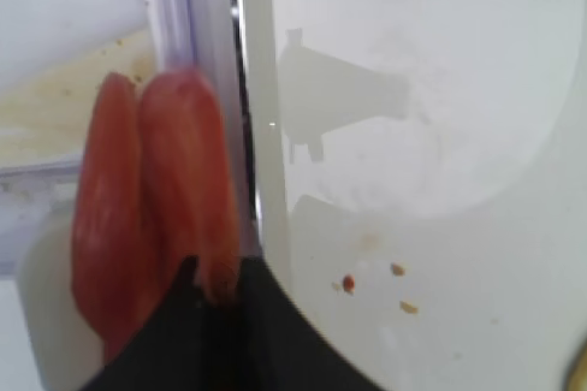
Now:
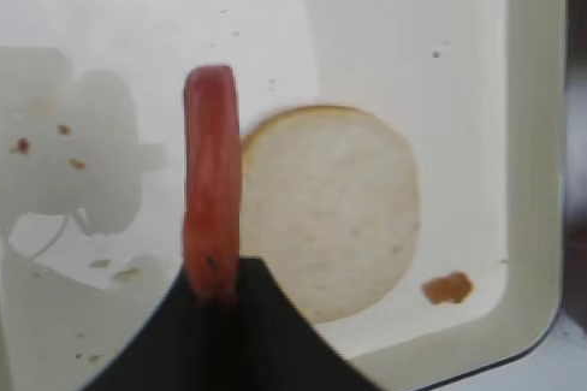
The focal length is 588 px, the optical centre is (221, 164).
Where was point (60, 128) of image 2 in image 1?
[393, 267]
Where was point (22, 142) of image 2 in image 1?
[347, 280]
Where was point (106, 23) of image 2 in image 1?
[474, 151]
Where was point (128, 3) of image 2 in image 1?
[508, 125]
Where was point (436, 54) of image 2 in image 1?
out of view
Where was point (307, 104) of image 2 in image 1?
out of view
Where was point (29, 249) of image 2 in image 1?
hidden
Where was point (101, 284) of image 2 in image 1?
out of view
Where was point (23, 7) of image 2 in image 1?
[373, 133]
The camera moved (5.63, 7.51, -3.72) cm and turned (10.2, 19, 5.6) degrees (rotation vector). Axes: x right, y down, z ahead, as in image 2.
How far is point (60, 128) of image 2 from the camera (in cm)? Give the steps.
Same point in image 1: (393, 267)
Lens distortion: small
Corrected for the turn = (393, 267) rotated by (-10.2, -19, -5.6) degrees = (211, 365)
Disparity in y = 365 - 128 = 237 px
Pixels from centre = 365 - 164 = 201 px
Depth = (focal length × move down - pixels from centre × move ahead) / disparity = (588 × 7.51 - 201 × (-3.72)) / 237 = (4415.88 - (-747.72)) / 237 = 5163.6 / 237 = 21.8 cm
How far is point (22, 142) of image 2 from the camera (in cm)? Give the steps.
Same point in image 1: (347, 280)
Lens distortion: small
Corrected for the turn = (347, 280) rotated by (-10.2, -19, -5.6) degrees = (167, 387)
Disparity in y = 387 - 142 = 245 px
Pixels from centre = 387 - 164 = 223 px
Depth = (focal length × move down - pixels from centre × move ahead) / disparity = (588 × 7.51 - 223 × (-3.72)) / 245 = (4415.88 - (-829.56)) / 245 = 5245.44 / 245 = 21.4 cm
